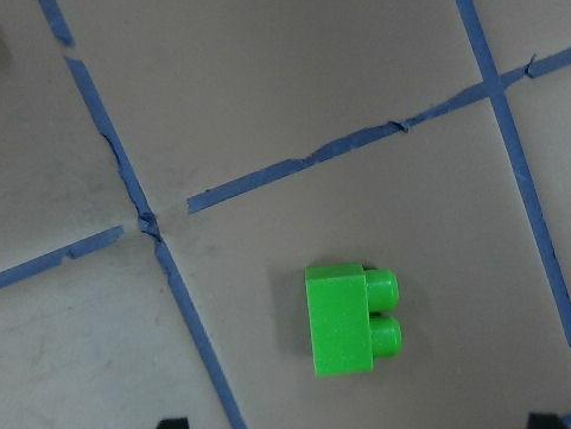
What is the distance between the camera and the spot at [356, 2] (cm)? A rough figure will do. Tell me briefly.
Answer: From the viewpoint of this photo, the spot at [356, 2] is 34 centimeters away.
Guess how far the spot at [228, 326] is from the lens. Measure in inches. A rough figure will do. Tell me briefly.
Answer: The range from the camera to the spot at [228, 326] is 15 inches.
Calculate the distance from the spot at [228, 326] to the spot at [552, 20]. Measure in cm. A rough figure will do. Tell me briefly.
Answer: distance from the spot at [228, 326] to the spot at [552, 20] is roughly 29 centimeters
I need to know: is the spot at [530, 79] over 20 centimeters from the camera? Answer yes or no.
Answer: Yes
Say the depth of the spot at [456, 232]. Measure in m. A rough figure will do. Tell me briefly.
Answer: The spot at [456, 232] lies at roughly 0.36 meters from the camera.
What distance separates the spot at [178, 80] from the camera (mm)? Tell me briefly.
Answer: The distance from the camera to the spot at [178, 80] is 354 millimeters.
